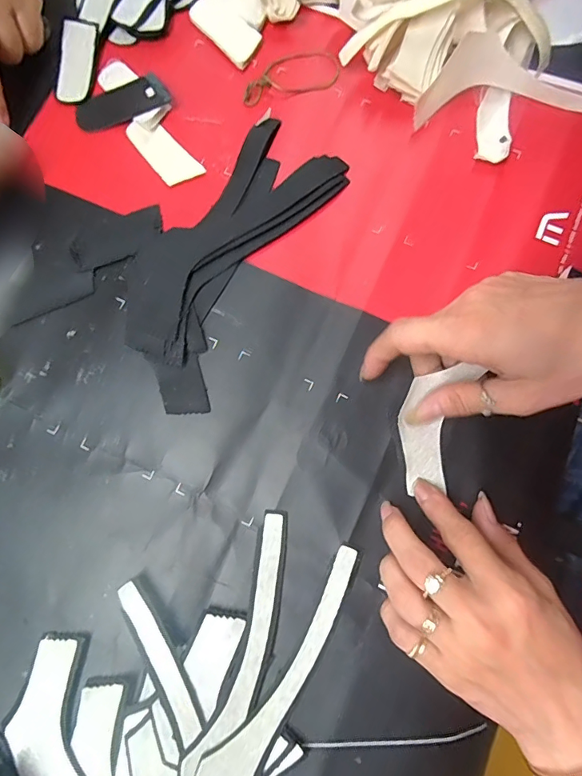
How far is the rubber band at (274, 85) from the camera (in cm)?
34.3
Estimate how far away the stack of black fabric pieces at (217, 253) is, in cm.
31.3
